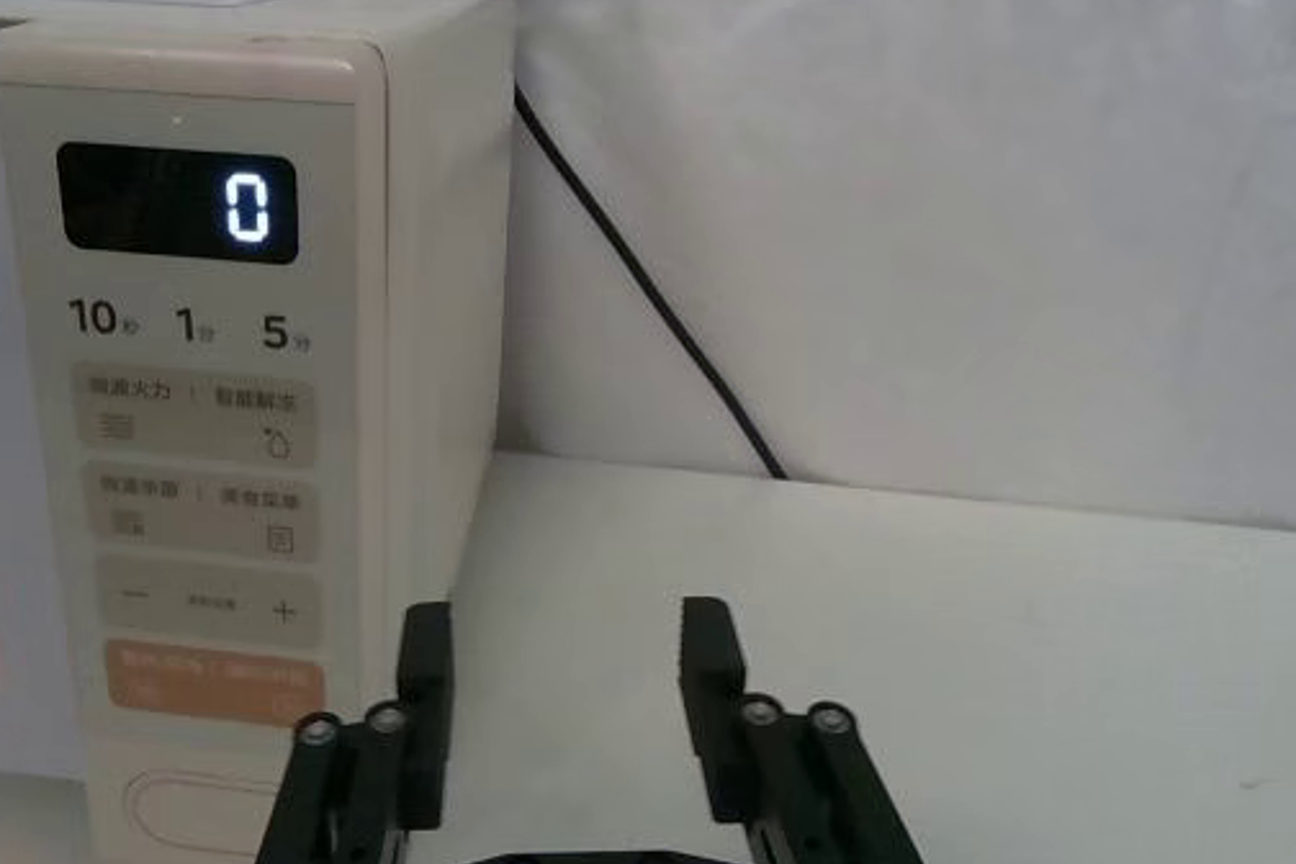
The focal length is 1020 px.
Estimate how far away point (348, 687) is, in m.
0.257
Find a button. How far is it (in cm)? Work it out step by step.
Position in the image: (145, 592)
Opposite edges: (98, 589), (320, 613)
Size in pixels = sqrt((320 - 98)^2 + (613 - 589)^2) = 223 px
Real size ≈ 5.7 cm
Depth = focal length * real size / size in pixels = 1020 * 5.7 / 223 = 26.1 cm
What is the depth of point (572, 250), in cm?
51.3
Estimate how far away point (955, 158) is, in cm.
47.4
